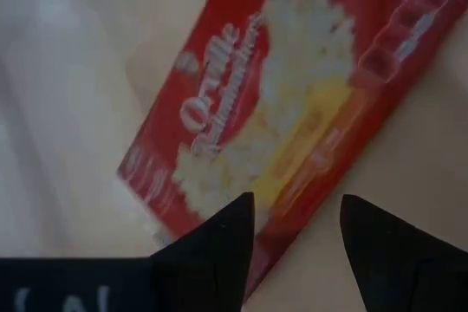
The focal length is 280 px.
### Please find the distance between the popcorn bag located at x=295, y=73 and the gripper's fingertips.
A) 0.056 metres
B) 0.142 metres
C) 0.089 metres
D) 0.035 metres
A

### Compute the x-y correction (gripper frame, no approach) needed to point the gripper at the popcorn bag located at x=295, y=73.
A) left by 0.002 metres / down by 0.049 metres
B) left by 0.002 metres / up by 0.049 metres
B

